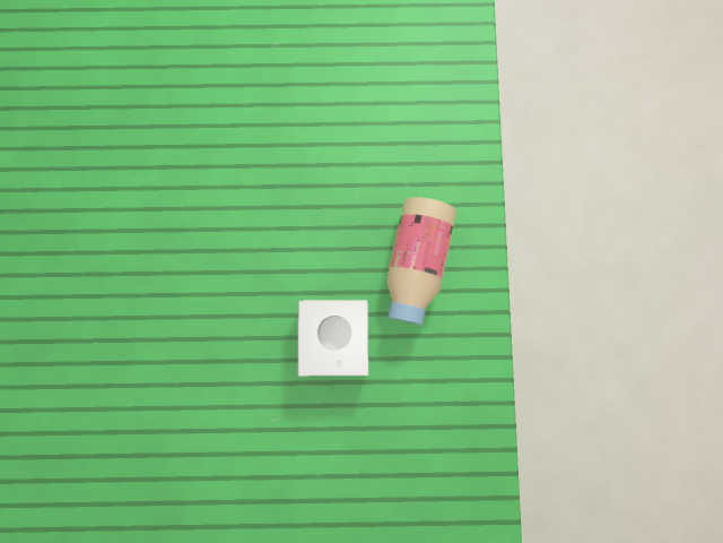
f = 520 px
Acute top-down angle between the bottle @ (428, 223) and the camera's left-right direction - 77°
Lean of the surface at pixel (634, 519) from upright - 90°
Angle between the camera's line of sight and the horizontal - 83°
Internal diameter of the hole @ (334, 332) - 1 in
